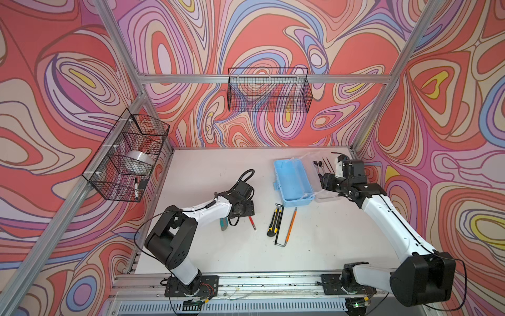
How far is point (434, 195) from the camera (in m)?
0.711
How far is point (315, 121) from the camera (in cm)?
114.5
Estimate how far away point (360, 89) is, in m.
0.998
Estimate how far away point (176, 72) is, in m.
0.912
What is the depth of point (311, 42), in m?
0.836
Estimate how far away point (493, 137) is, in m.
0.544
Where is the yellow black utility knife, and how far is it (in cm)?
(273, 228), 88.7 cm
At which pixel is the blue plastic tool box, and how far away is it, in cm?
(294, 188), 104.1 cm
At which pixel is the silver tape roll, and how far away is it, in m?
(134, 156), 0.749 m
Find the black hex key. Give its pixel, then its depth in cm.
(282, 213), 94.7 cm
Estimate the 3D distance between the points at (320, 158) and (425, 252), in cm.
67.1
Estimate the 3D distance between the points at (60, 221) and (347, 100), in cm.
125.8
